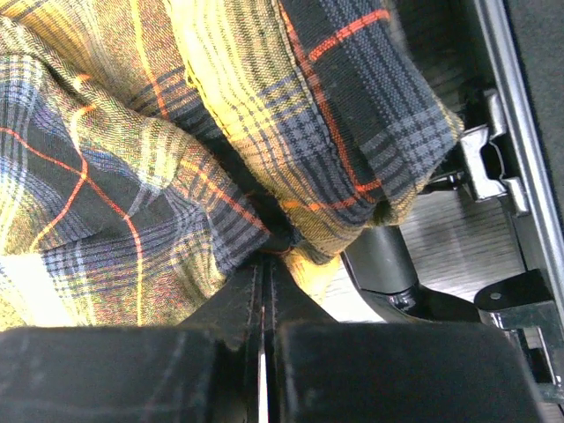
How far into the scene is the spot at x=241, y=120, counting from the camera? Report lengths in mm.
~96 mm
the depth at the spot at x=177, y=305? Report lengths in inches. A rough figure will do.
~6 in
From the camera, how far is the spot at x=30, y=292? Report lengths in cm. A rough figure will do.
~17 cm
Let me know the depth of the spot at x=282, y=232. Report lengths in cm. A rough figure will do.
~12 cm
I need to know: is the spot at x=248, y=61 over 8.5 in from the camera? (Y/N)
N
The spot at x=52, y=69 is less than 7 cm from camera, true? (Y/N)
N
